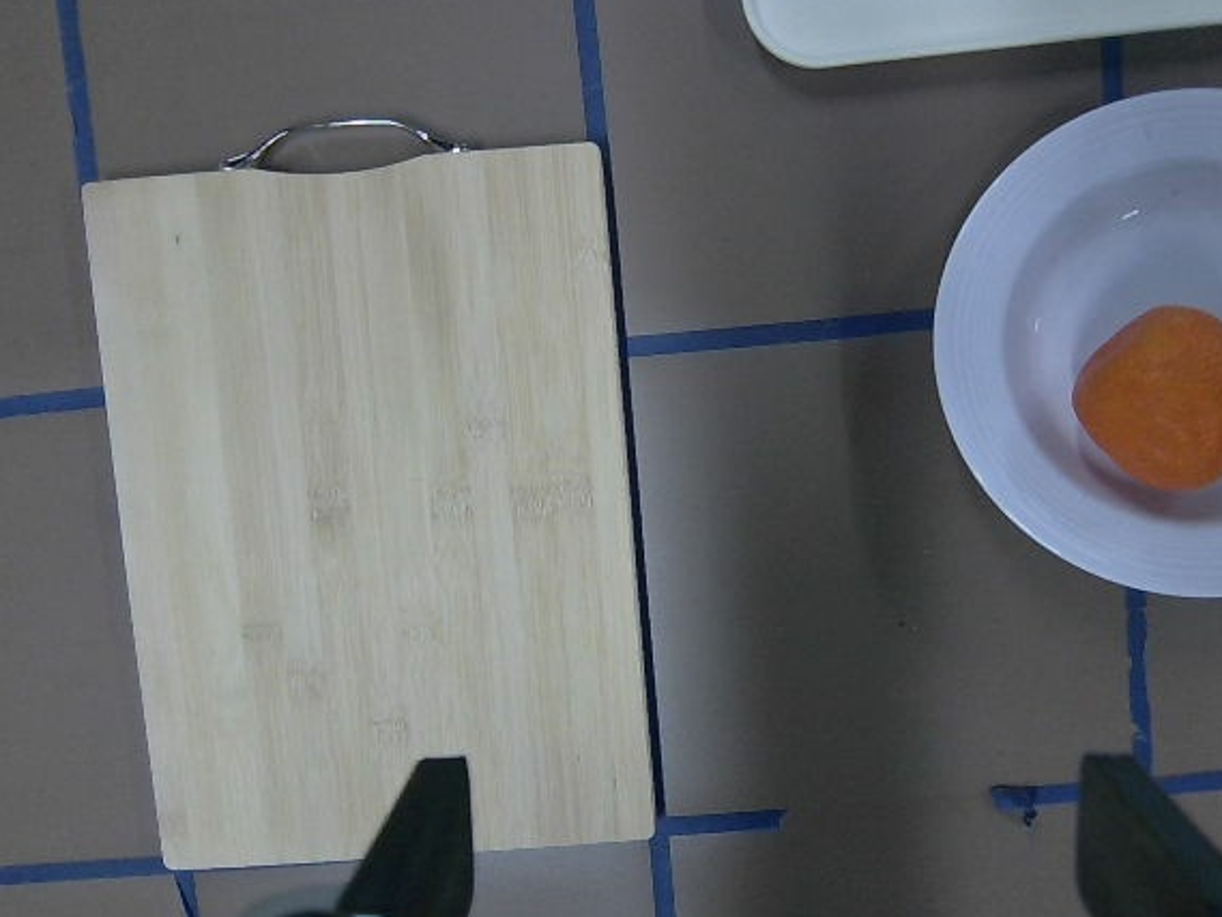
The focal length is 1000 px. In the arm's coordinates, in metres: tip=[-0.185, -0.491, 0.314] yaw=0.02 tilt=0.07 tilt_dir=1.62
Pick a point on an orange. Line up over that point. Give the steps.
Orange: at (1171, 394)
Going straight down, the gripper lands at: (721, 515)
Gap right in the image: about 0.187 m
Gap up in the image: about 0.055 m
Image right, in the arm's axes = (cos(yaw), sin(yaw)) = (cos(0.02), sin(0.02)) = (1.000, 0.020)
Image up, in the arm's axes = (-sin(yaw), cos(yaw)) = (-0.020, 1.000)
Move = gap right * image right + gap up * image up = 0.187 * (1.000, 0.020) + 0.055 * (-0.020, 1.000) = (0.186, 0.059) m
Target = tip + move = (-0.185, -0.491) + (0.186, 0.059) = (0.001, -0.432) m
Length of the move = sqrt(0.186^2 + 0.059^2) = 0.195 m
Already lined up (within 0.02 m)? 0.195 >= 0.02, so no
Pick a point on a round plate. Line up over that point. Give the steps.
Round plate: at (1214, 200)
Going straight down, the gripper lands at: (721, 515)
Gap right in the image: about 0.222 m
Gap up in the image: about 0.141 m
Image right, in the arm's axes = (cos(yaw), sin(yaw)) = (cos(0.02), sin(0.02)) = (1.000, 0.020)
Image up, in the arm's axes = (-sin(yaw), cos(yaw)) = (-0.020, 1.000)
Move = gap right * image right + gap up * image up = 0.222 * (1.000, 0.020) + 0.141 * (-0.020, 1.000) = (0.219, 0.145) m
Target = tip + move = (-0.185, -0.491) + (0.219, 0.145) = (0.034, -0.346) m
Length of the move = sqrt(0.219^2 + 0.145^2) = 0.263 m
Already lined up (within 0.02 m)? 0.263 >= 0.02, so no
